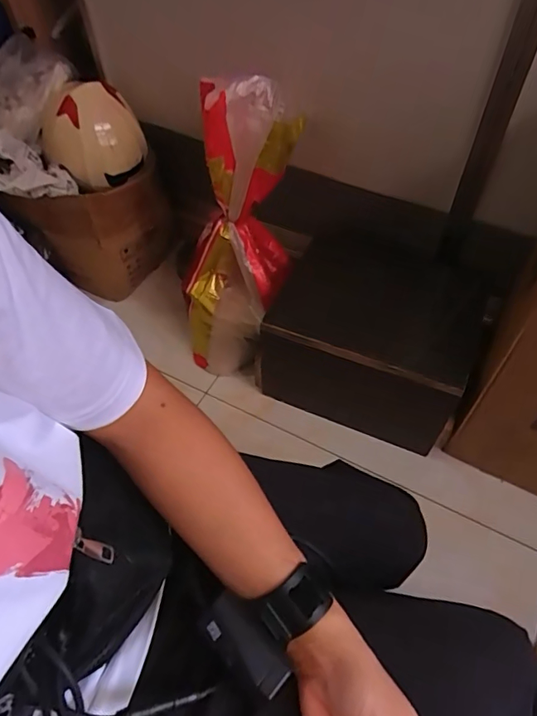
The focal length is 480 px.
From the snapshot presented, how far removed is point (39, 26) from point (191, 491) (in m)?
1.40

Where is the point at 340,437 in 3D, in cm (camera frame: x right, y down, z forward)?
(16.4, 18.1, 110.9)

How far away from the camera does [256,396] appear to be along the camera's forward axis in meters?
1.17

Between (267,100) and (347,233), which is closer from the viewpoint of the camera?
(267,100)

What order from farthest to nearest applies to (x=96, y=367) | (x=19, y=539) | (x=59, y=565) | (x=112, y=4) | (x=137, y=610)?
(x=112, y=4) > (x=137, y=610) > (x=96, y=367) > (x=59, y=565) > (x=19, y=539)

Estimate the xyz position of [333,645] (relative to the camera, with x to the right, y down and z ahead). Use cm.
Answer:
(4.6, 20.3, 34.0)

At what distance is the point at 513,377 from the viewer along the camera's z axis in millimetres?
823

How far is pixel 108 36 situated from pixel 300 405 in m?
0.98

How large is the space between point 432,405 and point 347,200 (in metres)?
0.52

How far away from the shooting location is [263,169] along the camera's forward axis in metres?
0.94

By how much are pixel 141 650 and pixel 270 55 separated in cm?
95.8

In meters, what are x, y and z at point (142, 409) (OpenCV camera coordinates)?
(-0.092, 0.038, 0.353)

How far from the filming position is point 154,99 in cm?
119.2

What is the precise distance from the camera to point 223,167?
3.095ft

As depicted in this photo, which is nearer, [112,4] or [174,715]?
[174,715]

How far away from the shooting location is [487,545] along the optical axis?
96.0 cm

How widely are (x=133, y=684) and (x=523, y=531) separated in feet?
2.91

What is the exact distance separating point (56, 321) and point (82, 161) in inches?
39.50

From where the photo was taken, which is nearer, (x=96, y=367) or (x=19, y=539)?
(x=19, y=539)

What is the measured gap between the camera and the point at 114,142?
3.688 ft

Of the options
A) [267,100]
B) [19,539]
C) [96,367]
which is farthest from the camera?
[267,100]

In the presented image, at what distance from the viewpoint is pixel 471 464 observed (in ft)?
3.44

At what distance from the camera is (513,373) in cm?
81.8
